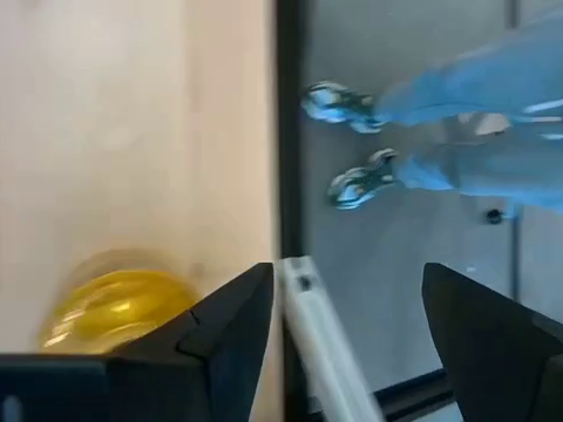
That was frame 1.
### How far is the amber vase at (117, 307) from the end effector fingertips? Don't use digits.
fourteen centimetres

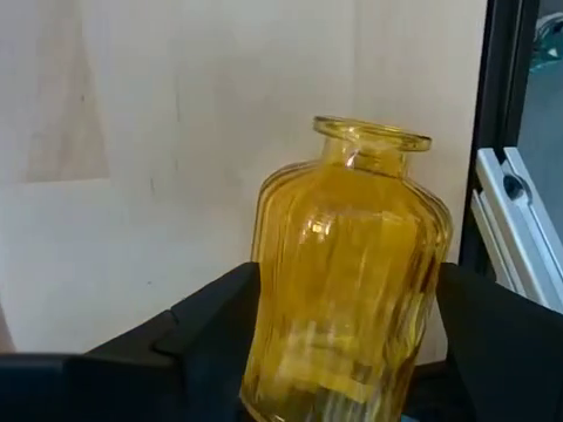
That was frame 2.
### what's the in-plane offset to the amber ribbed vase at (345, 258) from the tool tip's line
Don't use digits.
left: zero centimetres, then up: one centimetre

